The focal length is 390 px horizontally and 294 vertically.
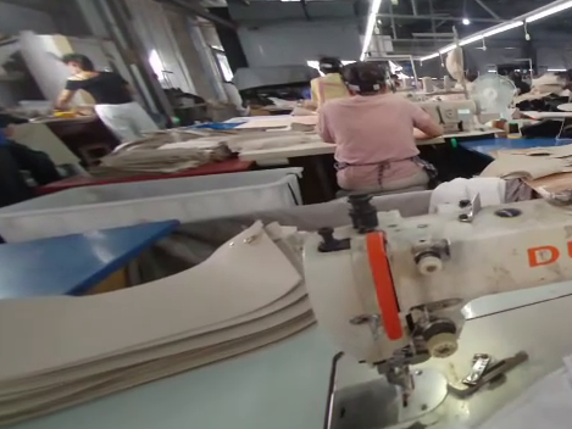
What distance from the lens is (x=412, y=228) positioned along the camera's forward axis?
306 millimetres

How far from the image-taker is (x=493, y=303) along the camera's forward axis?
1.597 ft

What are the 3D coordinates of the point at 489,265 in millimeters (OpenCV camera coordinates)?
(127, 55, 276)

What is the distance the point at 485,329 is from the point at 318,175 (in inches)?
76.05

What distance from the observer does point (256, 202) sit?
145.9 cm

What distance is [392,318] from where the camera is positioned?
0.890 ft

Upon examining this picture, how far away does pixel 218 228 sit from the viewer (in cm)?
135.3

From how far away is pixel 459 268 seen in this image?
0.28 m

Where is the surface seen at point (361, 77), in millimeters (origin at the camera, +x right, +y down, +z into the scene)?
(218, -700, 1625)

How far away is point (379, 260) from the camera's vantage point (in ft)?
0.84

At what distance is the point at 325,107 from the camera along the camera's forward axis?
180.2cm

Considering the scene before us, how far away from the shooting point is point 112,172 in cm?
224.2

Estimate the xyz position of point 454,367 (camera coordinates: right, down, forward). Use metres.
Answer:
(0.143, 0.207, 0.399)

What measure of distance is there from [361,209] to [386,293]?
0.304 ft
